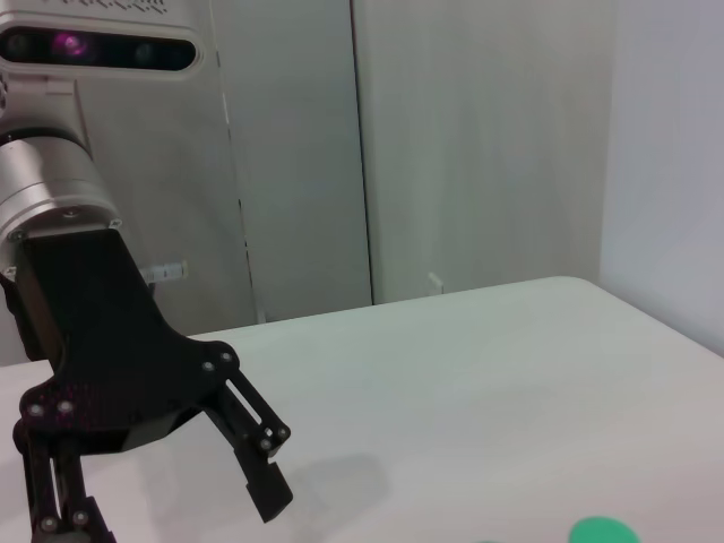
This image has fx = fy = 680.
viewer distance to the point at 54,324:
0.291 m
camera distance the point at 171,183 minus the point at 703,49:
1.495 m
sensor-to-point at 238,190 distance:
2.115 m
the point at 579,344 depth value:
0.616 m
deeper object, the point at 151,126 vs the point at 672,129:
the point at 151,126
the point at 238,190 distance from the point at 579,344:
1.643 m
